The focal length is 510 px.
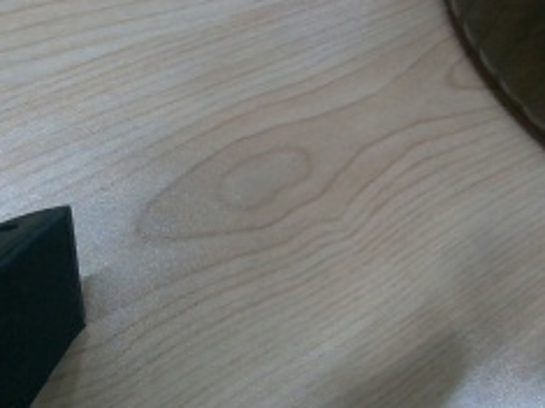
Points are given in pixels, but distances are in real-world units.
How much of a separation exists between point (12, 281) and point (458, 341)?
89 mm

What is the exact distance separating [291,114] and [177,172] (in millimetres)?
33

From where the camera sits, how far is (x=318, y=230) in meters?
0.115

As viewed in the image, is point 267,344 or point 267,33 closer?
point 267,344

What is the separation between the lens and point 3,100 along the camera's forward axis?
11.3 cm

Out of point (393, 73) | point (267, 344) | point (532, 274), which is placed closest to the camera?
point (267, 344)

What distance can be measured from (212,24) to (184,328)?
0.081m

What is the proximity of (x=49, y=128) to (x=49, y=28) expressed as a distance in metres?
0.029

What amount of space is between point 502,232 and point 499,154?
24 millimetres

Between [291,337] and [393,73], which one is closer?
[291,337]

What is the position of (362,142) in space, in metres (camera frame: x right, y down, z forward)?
(0.023, -0.016, 0.129)

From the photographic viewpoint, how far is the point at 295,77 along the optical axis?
0.133 m

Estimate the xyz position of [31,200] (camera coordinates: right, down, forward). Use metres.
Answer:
(-0.050, -0.001, 0.104)

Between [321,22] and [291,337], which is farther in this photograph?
[321,22]

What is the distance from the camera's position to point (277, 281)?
107mm

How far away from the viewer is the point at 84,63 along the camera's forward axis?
0.400ft

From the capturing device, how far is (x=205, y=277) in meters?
0.105

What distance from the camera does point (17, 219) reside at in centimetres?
7.7

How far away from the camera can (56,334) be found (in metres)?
0.076

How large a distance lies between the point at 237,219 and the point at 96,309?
0.035m

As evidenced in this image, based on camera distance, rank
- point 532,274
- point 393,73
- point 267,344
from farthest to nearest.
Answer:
point 393,73 → point 532,274 → point 267,344

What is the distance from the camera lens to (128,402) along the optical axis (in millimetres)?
91

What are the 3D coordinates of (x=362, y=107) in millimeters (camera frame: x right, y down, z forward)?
(24, -25, 133)
